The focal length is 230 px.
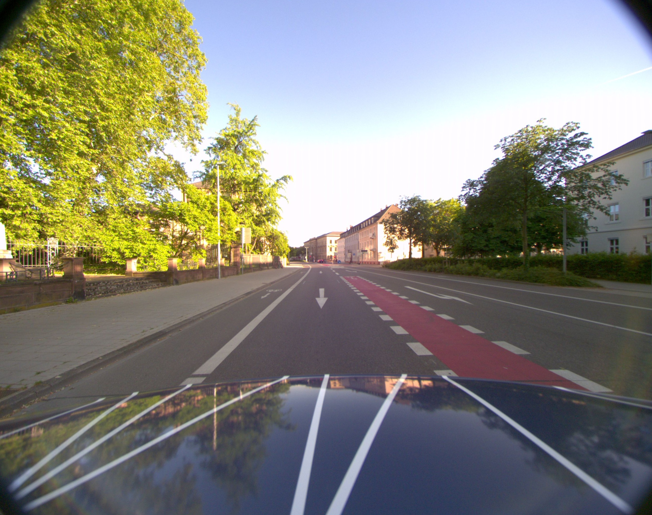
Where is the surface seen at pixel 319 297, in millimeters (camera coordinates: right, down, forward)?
(-348, 1592, 9723)

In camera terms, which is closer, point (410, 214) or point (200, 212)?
point (200, 212)

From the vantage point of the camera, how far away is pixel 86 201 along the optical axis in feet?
81.5

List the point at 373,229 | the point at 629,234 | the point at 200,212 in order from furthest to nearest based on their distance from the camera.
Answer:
the point at 373,229 → the point at 629,234 → the point at 200,212

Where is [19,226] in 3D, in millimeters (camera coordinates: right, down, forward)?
(-20400, -2235, 15192)

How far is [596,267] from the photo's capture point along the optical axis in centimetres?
1536

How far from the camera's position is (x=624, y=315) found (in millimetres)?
6300

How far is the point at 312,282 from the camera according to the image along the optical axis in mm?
16724

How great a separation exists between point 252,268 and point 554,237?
3210cm

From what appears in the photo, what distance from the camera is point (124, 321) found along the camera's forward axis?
5944 millimetres

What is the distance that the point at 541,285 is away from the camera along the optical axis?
13.1 metres

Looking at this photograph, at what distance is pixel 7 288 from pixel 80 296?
1484mm

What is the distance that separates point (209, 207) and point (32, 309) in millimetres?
11646

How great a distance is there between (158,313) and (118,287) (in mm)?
5142

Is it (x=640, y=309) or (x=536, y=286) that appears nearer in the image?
(x=640, y=309)

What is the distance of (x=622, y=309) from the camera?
23.4 ft

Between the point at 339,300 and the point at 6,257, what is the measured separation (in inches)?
602

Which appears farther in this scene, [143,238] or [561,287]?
[143,238]

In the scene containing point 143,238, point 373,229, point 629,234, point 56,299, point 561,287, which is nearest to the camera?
point 56,299

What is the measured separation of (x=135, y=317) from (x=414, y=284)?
43.3 ft

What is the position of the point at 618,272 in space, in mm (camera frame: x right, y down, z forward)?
(18125, 783, 14259)

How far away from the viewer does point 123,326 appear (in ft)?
18.2

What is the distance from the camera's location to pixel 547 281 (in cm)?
1308
